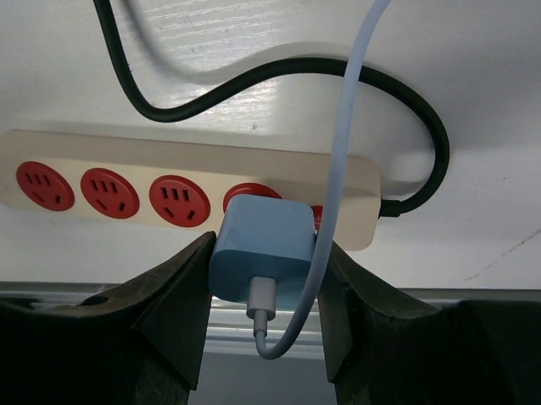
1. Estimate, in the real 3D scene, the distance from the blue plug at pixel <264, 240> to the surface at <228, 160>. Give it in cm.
7 centimeters
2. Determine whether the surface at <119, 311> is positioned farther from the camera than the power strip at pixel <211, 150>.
No
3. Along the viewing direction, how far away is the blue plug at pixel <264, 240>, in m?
0.13 meters
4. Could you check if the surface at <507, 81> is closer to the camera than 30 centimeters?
Yes
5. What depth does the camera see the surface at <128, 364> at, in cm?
6 centimeters
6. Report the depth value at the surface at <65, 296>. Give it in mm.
339 millimeters
